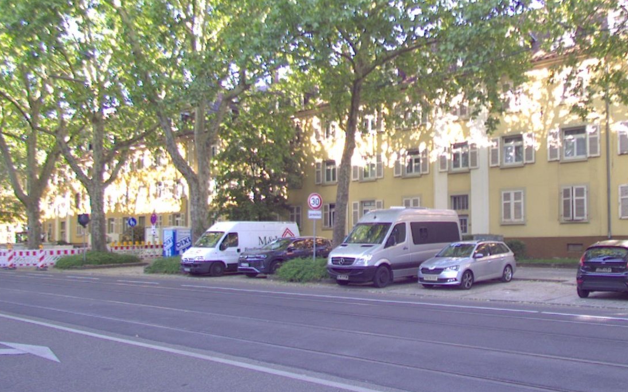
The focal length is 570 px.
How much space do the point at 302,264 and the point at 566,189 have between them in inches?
555

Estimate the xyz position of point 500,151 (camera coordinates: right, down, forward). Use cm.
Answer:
(1000, -238, 2978)

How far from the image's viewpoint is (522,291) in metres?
16.3

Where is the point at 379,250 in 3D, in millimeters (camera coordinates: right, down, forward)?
(2133, 1676, 18148)

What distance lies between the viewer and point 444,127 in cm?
3238

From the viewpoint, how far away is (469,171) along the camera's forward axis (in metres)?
31.0

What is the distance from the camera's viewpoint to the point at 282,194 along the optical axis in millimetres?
42635

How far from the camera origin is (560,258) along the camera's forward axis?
2686cm

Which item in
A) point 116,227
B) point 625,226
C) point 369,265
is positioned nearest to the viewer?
point 369,265

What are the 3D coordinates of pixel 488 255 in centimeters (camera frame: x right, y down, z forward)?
(564, 187, 1788)

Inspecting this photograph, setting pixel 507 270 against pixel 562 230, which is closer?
pixel 507 270

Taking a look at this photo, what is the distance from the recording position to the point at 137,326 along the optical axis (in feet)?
33.4

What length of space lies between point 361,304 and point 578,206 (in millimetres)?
17820

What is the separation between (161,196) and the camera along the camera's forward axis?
176 feet

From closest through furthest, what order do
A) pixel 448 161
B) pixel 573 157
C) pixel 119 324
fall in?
pixel 119 324 → pixel 573 157 → pixel 448 161

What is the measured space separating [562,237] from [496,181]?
468cm

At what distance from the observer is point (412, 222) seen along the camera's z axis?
19535 millimetres

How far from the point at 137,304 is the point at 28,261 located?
105 ft

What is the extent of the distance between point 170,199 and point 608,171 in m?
37.9

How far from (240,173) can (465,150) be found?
1558 centimetres

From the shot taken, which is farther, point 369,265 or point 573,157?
point 573,157

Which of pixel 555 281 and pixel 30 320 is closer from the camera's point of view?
pixel 30 320

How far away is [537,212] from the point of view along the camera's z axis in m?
28.0
